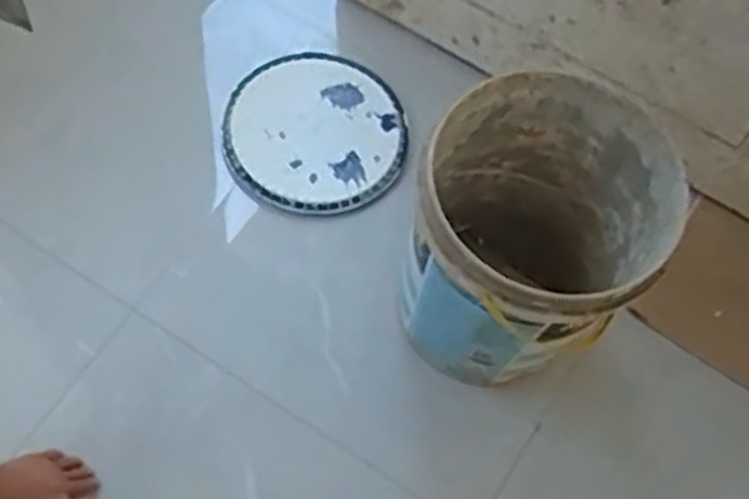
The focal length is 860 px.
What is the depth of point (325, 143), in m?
1.401
